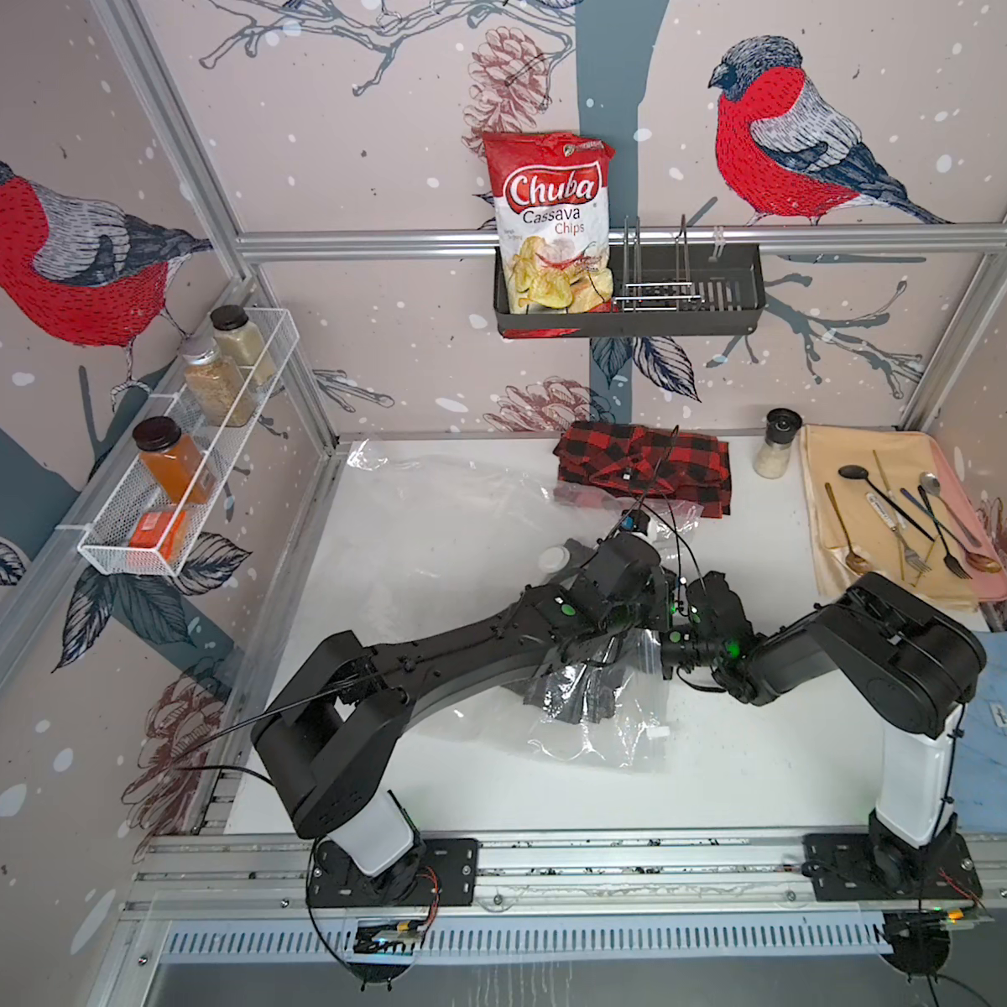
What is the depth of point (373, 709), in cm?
43.7
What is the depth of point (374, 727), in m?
0.429
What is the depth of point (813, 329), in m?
1.142
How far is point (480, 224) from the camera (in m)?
0.963
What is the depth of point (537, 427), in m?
1.270
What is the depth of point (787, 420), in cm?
109.9
